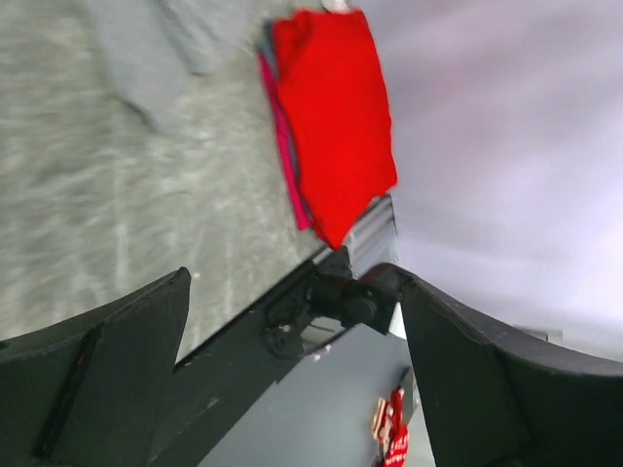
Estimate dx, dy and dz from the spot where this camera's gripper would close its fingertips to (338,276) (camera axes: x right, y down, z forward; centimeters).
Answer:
(4.6, 4.1, 39.9)

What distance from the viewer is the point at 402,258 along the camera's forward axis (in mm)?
813

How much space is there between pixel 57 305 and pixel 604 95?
2.213 feet

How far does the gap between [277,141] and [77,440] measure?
44.2 cm

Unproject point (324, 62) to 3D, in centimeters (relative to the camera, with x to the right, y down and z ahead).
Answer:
(1.8, -21.3, 46.7)

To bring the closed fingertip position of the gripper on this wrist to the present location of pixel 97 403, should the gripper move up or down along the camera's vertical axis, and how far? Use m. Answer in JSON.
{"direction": "down", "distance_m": 0.021}

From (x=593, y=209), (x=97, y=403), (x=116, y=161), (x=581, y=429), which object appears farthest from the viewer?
(x=593, y=209)

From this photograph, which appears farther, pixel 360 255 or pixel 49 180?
pixel 360 255

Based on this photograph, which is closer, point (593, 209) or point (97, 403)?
point (97, 403)

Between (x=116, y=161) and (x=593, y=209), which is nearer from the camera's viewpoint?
(x=116, y=161)

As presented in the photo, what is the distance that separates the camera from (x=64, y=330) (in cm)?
8.8

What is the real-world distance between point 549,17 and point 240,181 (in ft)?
1.51

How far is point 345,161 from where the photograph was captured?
538 millimetres

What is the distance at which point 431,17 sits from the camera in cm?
57.7

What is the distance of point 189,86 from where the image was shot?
15.14 inches

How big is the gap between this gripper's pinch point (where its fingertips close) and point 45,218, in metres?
0.25

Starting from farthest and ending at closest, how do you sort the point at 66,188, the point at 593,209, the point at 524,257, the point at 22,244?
the point at 524,257 > the point at 593,209 > the point at 66,188 > the point at 22,244

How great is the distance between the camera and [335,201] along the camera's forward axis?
535mm

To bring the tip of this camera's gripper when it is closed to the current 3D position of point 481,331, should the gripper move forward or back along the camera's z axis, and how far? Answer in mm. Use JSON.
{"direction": "back", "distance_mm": 60}

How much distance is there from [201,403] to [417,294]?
0.37 meters

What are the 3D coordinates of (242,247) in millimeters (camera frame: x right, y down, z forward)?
(-81, 14, 460)

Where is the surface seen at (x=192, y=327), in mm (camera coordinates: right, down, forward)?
(-127, 99, 410)

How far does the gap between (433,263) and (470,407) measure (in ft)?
2.38

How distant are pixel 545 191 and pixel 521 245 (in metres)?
0.11

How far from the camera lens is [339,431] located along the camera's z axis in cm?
66.6

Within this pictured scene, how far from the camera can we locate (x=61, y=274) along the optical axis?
0.998ft

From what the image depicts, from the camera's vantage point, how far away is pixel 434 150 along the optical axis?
0.67 m
